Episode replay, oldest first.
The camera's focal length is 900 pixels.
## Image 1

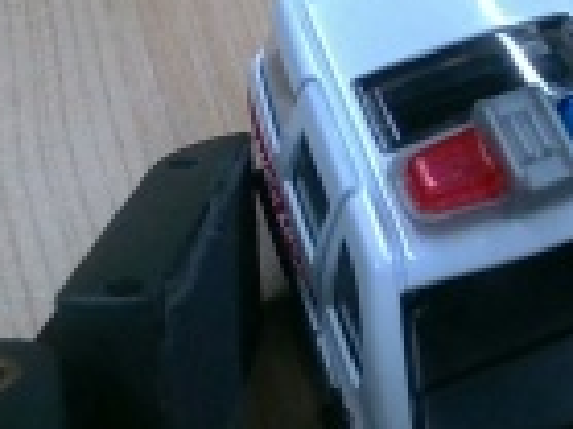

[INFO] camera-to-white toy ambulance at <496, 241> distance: 8.0 cm
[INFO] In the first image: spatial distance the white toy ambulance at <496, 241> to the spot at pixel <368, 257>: 1.2 cm
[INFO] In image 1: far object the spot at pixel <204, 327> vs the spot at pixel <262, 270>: the spot at pixel <262, 270>
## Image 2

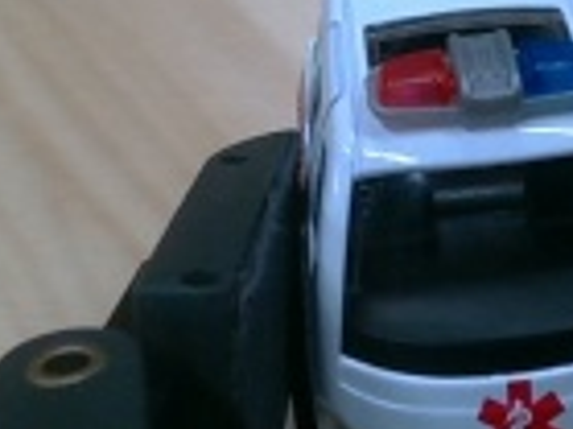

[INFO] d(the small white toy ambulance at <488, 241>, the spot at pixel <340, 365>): 1.7 cm
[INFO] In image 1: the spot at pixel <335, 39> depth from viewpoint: 9.1 cm
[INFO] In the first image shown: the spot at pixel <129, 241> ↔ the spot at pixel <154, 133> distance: 5.3 cm
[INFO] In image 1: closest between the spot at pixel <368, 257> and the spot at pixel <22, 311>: the spot at pixel <368, 257>
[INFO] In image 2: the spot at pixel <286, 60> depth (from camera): 14.2 cm
